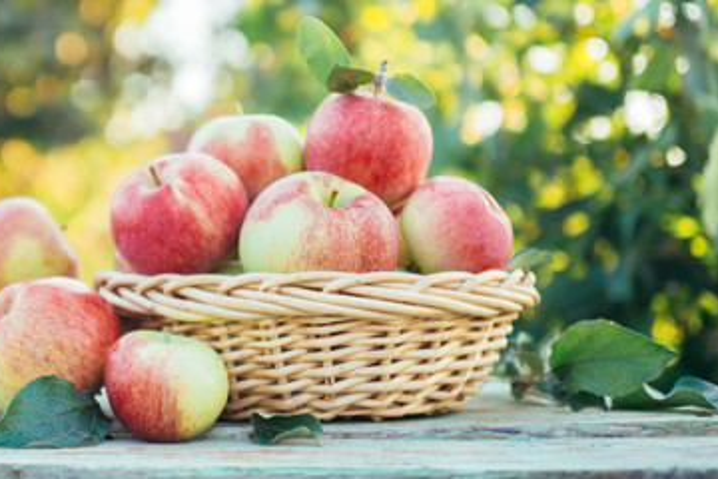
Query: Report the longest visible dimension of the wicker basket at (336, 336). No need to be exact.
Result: 21 cm.
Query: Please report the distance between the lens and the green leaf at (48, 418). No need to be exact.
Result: Somewhere near 74 cm.
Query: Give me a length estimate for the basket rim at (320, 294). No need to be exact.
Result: 22 cm.
